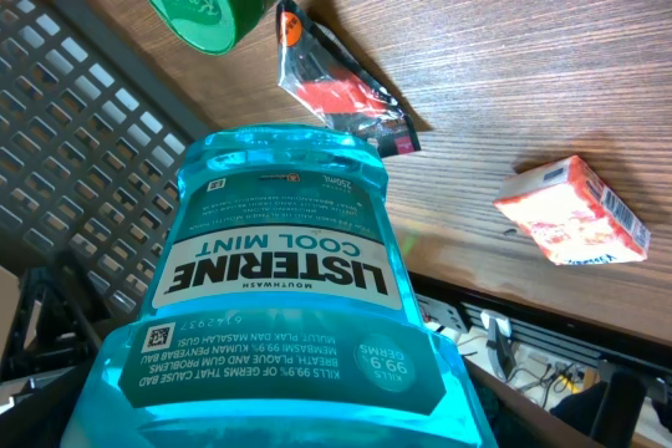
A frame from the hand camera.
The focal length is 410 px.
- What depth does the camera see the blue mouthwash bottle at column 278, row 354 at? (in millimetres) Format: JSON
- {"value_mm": 68}
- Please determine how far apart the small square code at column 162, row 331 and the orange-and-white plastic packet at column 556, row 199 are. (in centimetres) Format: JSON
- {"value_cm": 24.7}
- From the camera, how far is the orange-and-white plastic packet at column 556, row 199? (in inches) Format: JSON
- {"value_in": 9.3}
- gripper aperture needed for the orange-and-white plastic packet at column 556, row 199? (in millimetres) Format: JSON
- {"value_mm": 76}
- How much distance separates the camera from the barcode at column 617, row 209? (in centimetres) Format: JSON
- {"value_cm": 23.5}
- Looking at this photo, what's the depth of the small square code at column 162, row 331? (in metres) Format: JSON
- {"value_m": 0.076}
